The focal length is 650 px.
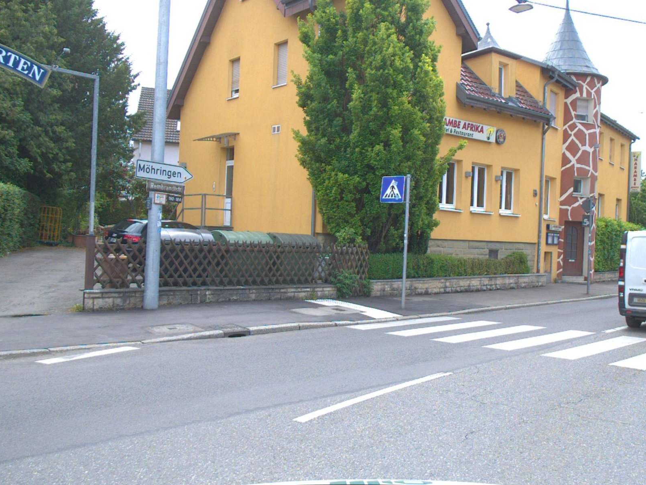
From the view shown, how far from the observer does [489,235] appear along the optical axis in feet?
74.1

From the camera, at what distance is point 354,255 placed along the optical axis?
16.4 metres

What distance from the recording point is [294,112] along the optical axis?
1952 cm

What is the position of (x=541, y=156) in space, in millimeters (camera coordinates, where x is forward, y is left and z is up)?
(24245, -8214, 3080)

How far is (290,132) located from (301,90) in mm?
2777

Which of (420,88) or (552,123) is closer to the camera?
(420,88)

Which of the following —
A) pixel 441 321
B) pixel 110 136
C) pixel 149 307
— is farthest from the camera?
pixel 110 136

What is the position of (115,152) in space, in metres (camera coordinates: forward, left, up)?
(26.91, 8.47, 3.50)

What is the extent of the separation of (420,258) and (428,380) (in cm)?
1144

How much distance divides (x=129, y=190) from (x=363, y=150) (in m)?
16.8

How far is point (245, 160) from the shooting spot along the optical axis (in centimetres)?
2171

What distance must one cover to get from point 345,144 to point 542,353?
27.0ft

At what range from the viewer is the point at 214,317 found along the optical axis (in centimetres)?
1206

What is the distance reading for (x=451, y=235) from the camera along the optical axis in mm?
21375

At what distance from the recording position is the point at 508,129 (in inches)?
905

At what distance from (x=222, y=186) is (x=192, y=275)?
10087 mm

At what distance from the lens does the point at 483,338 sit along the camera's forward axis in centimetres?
1131

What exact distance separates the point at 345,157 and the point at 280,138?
13.9 ft

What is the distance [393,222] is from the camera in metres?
17.8

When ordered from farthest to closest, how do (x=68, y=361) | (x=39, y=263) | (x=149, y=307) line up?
(x=39, y=263) → (x=149, y=307) → (x=68, y=361)

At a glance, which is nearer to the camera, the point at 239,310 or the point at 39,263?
the point at 239,310

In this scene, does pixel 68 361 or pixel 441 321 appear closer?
pixel 68 361

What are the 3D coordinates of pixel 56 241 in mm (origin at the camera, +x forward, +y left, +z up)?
(27610, 11087, 34)
